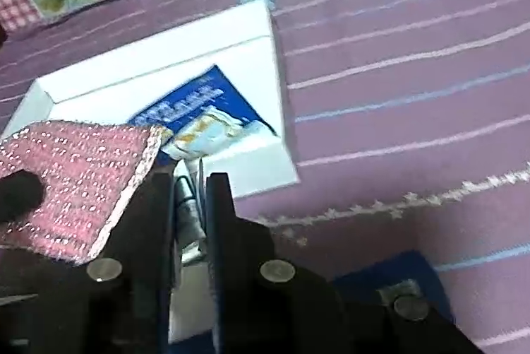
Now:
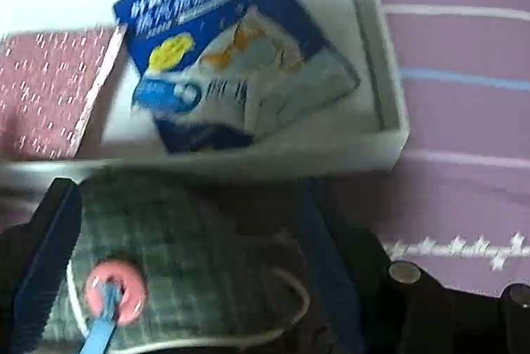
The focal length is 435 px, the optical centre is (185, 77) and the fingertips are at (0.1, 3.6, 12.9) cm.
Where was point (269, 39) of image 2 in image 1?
[221, 122]
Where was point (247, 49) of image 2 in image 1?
[206, 129]
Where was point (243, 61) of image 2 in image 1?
[202, 137]
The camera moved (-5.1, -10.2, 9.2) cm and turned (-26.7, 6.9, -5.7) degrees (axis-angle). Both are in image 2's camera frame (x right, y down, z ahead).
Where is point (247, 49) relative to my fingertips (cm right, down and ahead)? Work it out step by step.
Same point in image 1: (206, 129)
Lens distortion: small
With the camera's turn undone = (206, 129) rotated by (26.7, -6.9, 5.7) degrees = (157, -81)
Parallax in y = -81 - 49 = -130 px
Pixels from centre = -81 - 77 = -158 px
Depth = (focal length · move down - pixels from centre · move ahead) / parallax = (435 · (-10.2) - (-158) · 9.2) / (-130) = (-4437 - (-1453.6)) / (-130) = -2983.4 / (-130) = 22.9 cm
Right of the camera = (x - centre x) · depth / focal length = (247 - 185) · 22.9 / 435 = 3.3 cm
Down from the camera = (y - centre y) · depth / focal length = (49 - 77) · 22.9 / 435 = -1.5 cm
Offset = (right, down, depth) - fingertips = (3.3, -1.5, 22.9) - (0.1, 3.6, 12.9) = (3.2, -5.1, 10.0) cm
If I closed now, would that point be between the fingertips? no
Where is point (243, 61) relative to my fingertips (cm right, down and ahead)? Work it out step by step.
Same point in image 1: (202, 137)
Lens distortion: small
With the camera's turn undone = (202, 137) rotated by (26.7, -6.9, 5.7) degrees = (152, -73)
Parallax in y = -73 - 61 = -134 px
Pixels from centre = -73 - 77 = -150 px
Depth = (focal length · move down - pixels from centre · move ahead) / parallax = (435 · (-10.2) - (-150) · 9.2) / (-134) = (-4437 - (-1380)) / (-134) = -3057 / (-134) = 22.8 cm
Right of the camera = (x - centre x) · depth / focal length = (243 - 185) · 22.8 / 435 = 3.0 cm
Down from the camera = (y - centre y) · depth / focal length = (61 - 77) · 22.8 / 435 = -0.8 cm
Offset = (right, down, depth) - fingertips = (3.0, -0.8, 22.8) - (0.1, 3.6, 12.9) = (2.9, -4.4, 9.9) cm
If I closed now, would that point be between the fingertips? no
